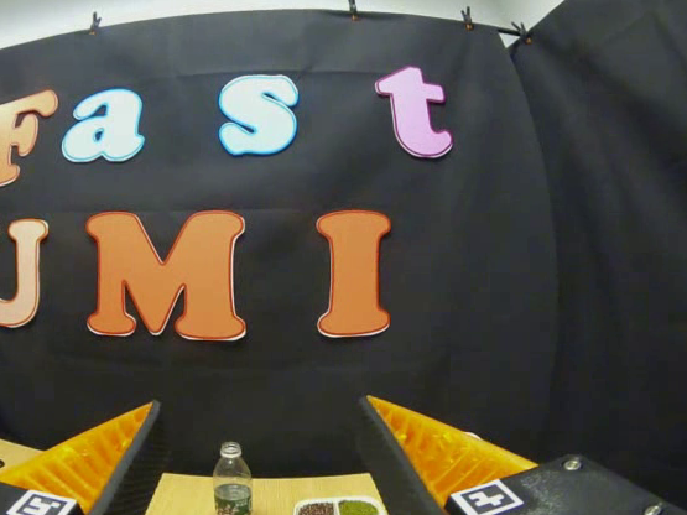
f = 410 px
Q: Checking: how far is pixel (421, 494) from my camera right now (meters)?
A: Close to 0.089 meters.
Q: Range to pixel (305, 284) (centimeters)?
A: It's about 82.9 centimeters away.
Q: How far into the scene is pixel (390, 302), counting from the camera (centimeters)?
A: The camera is 85.8 centimeters from pixel (390, 302).
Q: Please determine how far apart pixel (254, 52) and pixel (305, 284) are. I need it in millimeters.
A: Approximately 700 millimeters.
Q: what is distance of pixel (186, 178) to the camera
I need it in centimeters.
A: Around 81.1 centimeters.
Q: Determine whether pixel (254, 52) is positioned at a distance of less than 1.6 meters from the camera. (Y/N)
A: Y
